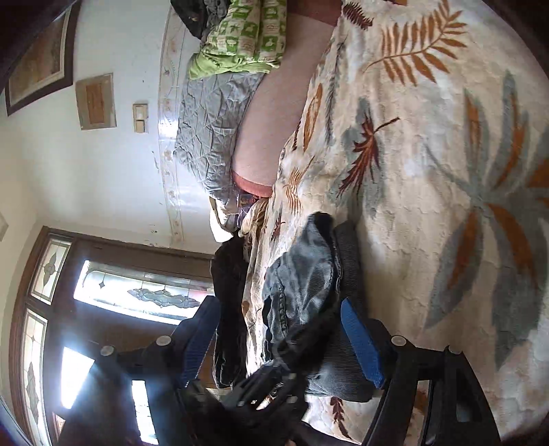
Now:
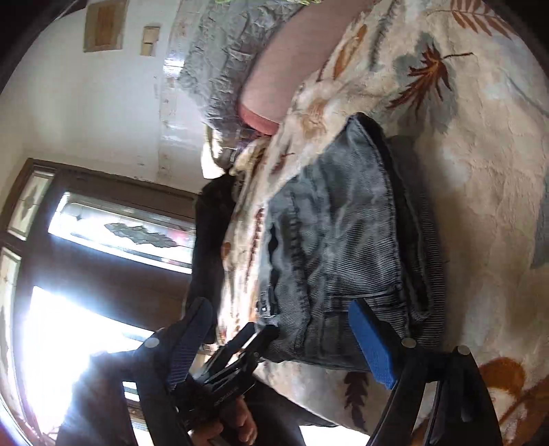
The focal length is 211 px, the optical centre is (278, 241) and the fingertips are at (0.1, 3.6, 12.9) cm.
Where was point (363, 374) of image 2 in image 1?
[339, 399]
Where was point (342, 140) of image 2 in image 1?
[305, 238]
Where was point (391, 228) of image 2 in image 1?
[335, 305]
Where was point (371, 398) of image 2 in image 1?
[347, 415]
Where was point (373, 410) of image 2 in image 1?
[350, 423]
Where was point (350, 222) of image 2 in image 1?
[311, 300]
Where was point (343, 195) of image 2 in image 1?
[307, 280]
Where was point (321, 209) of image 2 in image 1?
[295, 289]
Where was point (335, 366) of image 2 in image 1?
[322, 394]
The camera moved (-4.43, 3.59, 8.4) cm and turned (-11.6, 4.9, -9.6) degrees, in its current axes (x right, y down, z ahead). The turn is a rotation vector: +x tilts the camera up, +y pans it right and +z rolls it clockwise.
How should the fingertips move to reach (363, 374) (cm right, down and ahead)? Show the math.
Same point in image 1: (339, 399)
Lens distortion: too large to triangulate
Depth by eye ≈ 13.6 cm
Right of the camera ≈ 7.0 cm
Down from the camera ≈ 10.8 cm
From the fingertips = (right, down, depth) − fingertips = (7.0, 10.8, 13.6) − (0.1, 3.6, 12.9) = (6.9, 7.2, 0.7) cm
If I closed now, would that point be between the fingertips? no
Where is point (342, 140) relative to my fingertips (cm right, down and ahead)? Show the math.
Same point in image 1: (305, 238)
Lens distortion: too large to triangulate
Depth by eye ≈ 16.0 cm
Right of the camera ≈ 5.6 cm
Down from the camera ≈ -8.7 cm
From the fingertips = (right, down, depth) − fingertips = (5.6, -8.7, 16.0) − (0.1, 3.6, 12.9) = (5.5, -12.3, 3.1) cm
If I closed now, would that point be between the fingertips? no
